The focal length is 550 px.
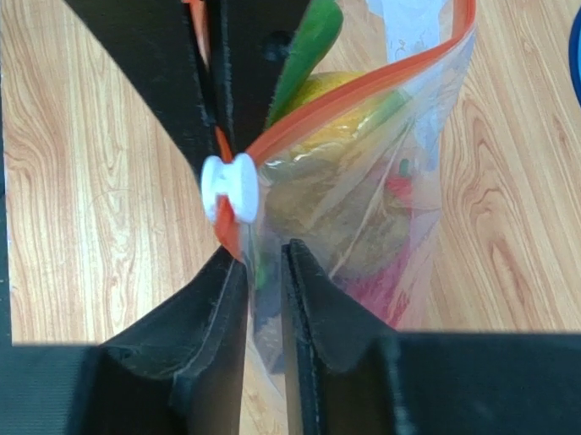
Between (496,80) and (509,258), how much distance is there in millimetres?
151

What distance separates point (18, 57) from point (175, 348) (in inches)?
17.13

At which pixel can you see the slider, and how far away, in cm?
(229,193), 12.8 cm

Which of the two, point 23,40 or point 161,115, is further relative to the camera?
point 23,40

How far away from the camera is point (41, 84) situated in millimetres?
426

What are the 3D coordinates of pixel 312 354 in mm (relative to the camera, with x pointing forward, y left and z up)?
(76, -3, -19)

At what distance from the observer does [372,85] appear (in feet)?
0.505

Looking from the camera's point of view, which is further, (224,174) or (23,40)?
(23,40)

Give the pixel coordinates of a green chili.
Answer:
(308, 40)

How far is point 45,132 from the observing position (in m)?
0.415

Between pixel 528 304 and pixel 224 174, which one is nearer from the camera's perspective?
pixel 224 174

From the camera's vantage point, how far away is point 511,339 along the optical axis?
0.036 metres

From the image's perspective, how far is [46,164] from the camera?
1.338 feet

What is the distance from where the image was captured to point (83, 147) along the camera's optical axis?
41.4cm

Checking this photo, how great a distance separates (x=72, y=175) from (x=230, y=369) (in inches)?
13.82

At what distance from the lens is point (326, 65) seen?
1.480 feet

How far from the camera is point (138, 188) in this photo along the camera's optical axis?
1.340 ft

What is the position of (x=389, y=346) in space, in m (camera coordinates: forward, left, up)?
(0.036, -0.006, -0.008)

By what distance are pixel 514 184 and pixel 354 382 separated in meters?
0.429
